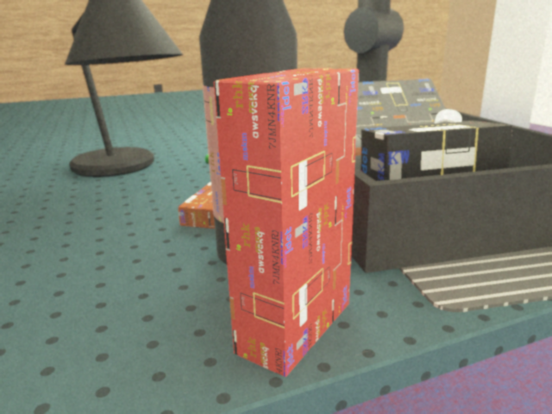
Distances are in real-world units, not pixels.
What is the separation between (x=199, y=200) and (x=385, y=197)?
0.21 metres

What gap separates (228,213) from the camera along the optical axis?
0.23 metres

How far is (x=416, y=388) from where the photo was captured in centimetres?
142.0

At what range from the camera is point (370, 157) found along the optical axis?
1.432 ft

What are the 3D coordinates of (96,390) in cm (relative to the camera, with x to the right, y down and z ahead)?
(-10.2, 10.4, 24.5)

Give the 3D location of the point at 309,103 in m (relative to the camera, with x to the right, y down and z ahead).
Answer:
(0.017, -0.051, 0.216)

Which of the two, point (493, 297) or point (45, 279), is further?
point (45, 279)

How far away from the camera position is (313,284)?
25.9 centimetres

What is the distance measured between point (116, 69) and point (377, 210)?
130.45 inches

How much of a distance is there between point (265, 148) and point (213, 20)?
0.15 m

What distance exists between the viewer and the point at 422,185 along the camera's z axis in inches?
13.23

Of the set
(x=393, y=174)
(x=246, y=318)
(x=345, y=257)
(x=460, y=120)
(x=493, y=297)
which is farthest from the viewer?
(x=460, y=120)

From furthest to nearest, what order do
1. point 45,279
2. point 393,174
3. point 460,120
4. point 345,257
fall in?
point 460,120
point 393,174
point 45,279
point 345,257

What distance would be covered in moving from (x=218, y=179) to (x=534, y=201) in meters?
0.27

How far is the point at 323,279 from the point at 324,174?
0.226 feet

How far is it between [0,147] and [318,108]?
823 mm

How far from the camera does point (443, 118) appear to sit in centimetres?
50.0

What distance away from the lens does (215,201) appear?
0.37 meters

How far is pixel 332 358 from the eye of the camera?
0.27m

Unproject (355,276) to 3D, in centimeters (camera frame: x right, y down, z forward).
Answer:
(6.5, 5.7, 35.4)

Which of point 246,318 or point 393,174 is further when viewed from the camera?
point 393,174

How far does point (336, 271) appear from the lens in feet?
0.94
